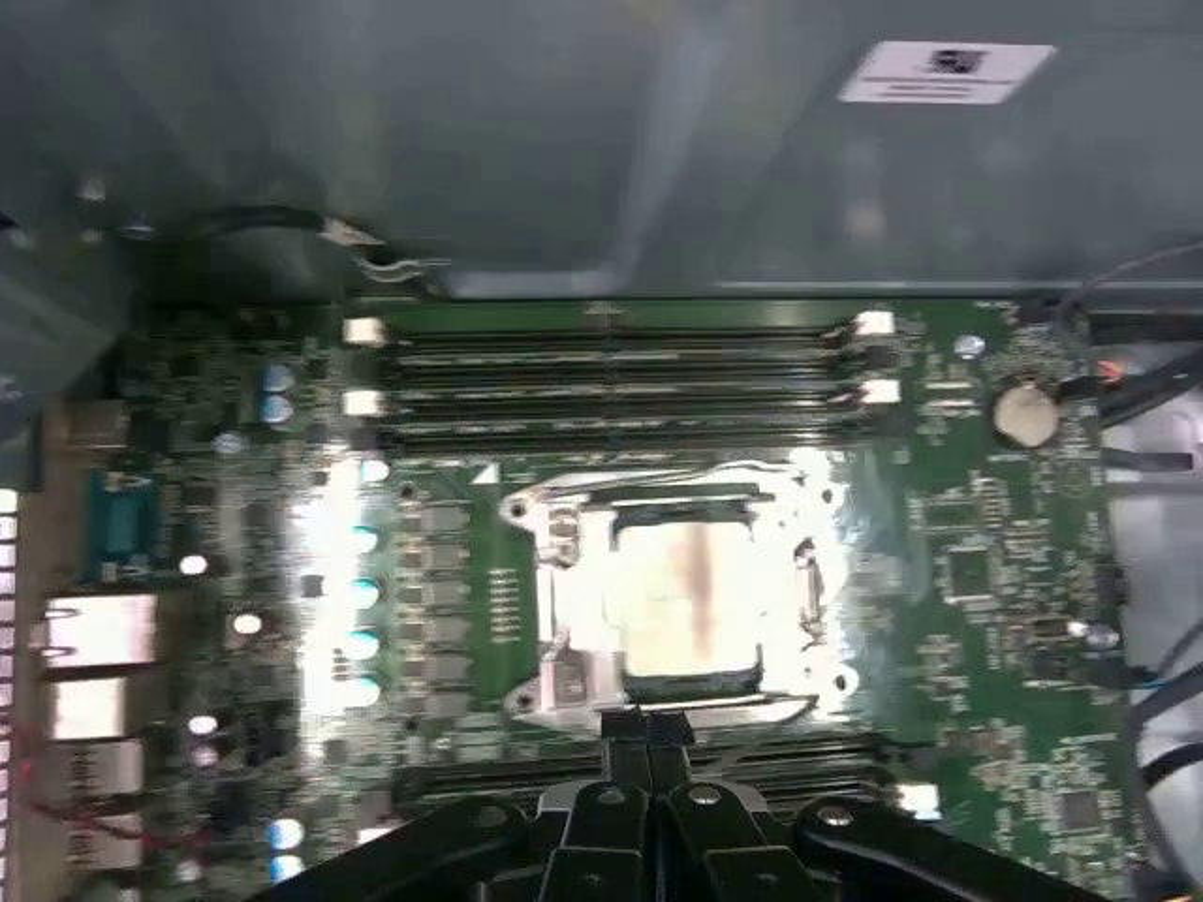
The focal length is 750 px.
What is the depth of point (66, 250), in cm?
14.8
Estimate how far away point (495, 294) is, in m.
0.227
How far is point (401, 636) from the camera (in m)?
0.214
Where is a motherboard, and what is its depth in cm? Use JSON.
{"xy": [403, 536], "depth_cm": 21.7}
